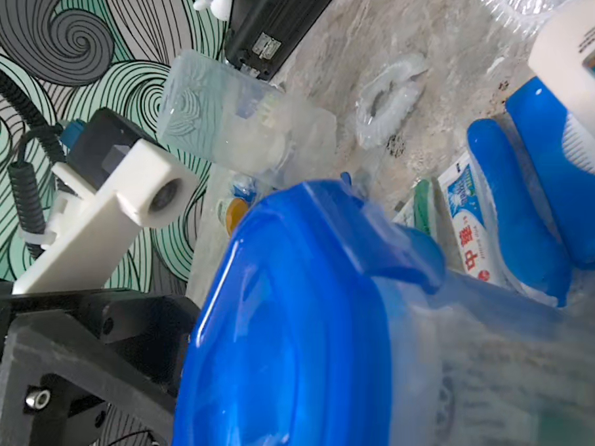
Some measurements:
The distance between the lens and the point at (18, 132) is 27.5 inches.
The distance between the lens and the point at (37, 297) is 7.0 inches.
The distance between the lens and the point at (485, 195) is 9.0 inches.
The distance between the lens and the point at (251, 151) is 15.5 inches.
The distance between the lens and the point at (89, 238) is 7.8 inches.
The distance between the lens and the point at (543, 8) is 9.4 inches.
